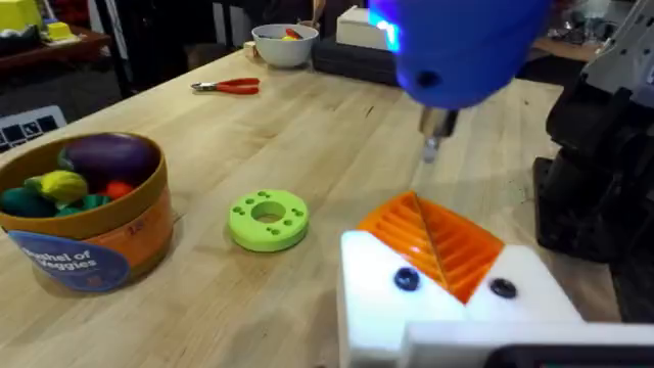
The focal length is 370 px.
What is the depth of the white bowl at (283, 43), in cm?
80.5
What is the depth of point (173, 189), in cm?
47.0
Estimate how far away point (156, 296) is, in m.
0.338
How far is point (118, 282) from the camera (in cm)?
33.4
